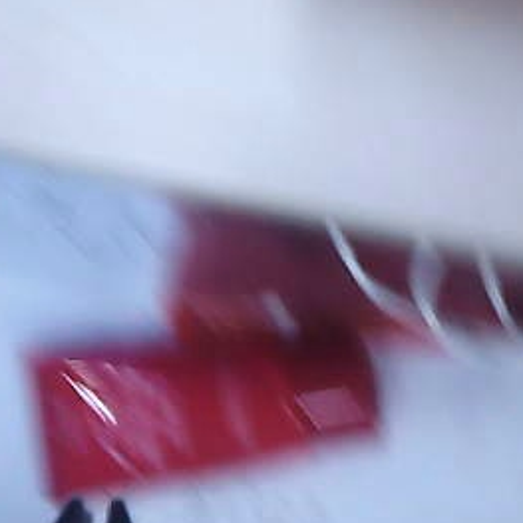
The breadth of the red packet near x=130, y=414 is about 39 mm.
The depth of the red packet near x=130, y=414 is 306 mm.
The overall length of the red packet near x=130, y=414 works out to 117 mm.
